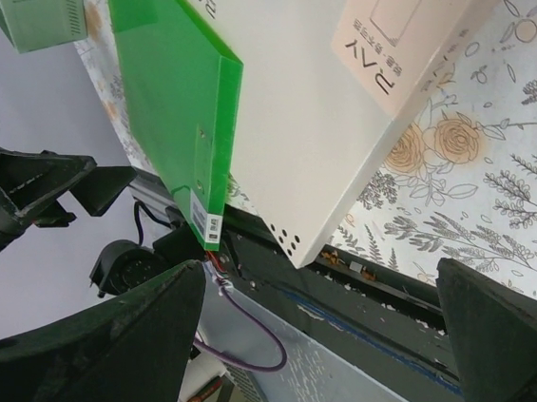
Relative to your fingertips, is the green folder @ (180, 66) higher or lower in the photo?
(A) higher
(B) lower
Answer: (A)
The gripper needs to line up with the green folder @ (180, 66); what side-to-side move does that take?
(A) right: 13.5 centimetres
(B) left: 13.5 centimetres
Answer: (B)
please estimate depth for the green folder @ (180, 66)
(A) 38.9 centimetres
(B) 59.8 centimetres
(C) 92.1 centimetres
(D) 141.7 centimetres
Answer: (A)
